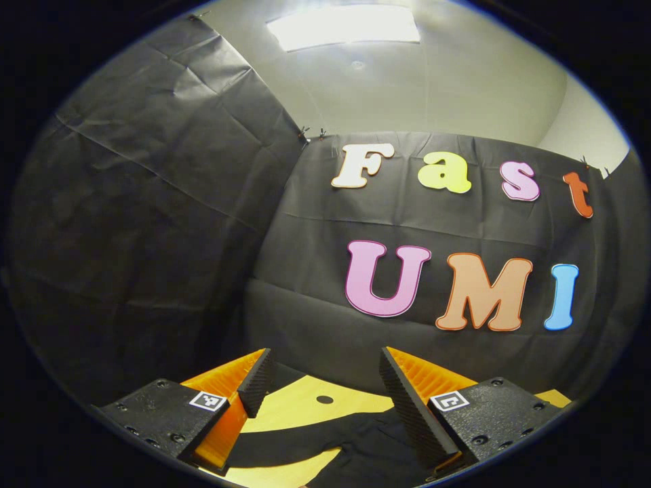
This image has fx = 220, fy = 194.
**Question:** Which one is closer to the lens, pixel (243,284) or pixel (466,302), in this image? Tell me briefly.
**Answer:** Pixel (466,302) is nearer.

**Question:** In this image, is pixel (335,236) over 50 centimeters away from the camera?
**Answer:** yes

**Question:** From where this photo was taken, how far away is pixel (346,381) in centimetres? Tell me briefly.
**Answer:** Its depth is about 64.7 centimeters.

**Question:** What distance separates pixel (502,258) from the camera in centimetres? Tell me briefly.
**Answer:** About 56.0 centimeters.

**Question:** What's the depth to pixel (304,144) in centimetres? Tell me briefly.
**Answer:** Roughly 119.9 centimeters.

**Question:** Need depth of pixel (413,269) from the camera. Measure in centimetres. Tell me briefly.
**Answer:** The depth is 69.8 centimeters.

